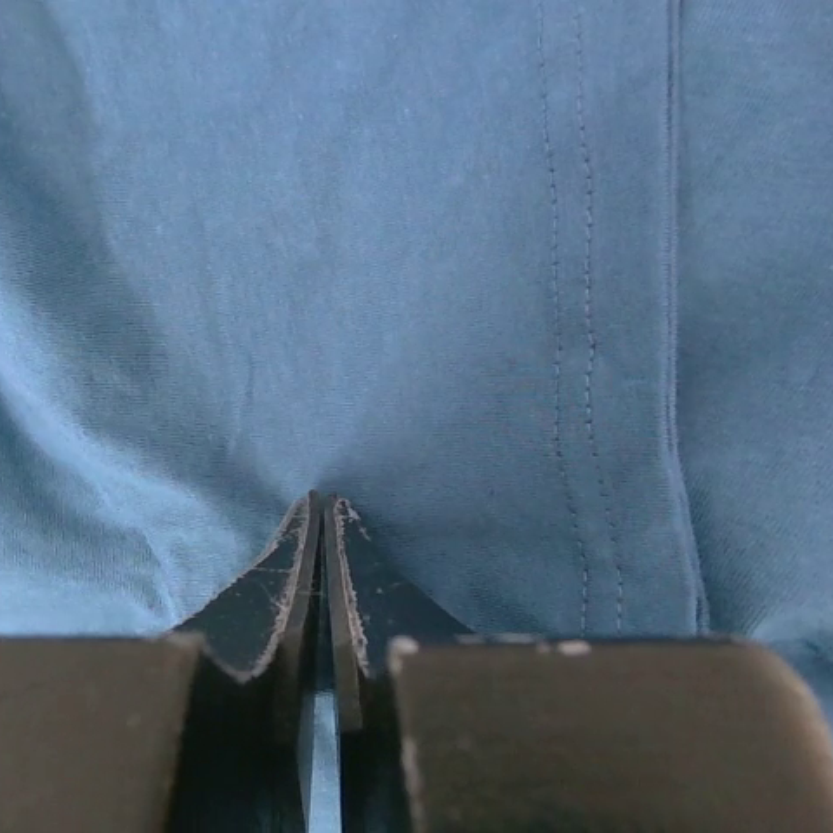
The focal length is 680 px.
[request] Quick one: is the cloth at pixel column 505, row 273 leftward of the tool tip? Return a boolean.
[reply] False
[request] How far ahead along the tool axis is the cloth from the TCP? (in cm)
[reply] 2.1
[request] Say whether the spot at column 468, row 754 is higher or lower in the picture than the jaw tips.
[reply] Lower
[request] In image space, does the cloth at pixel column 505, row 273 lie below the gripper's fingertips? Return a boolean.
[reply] False
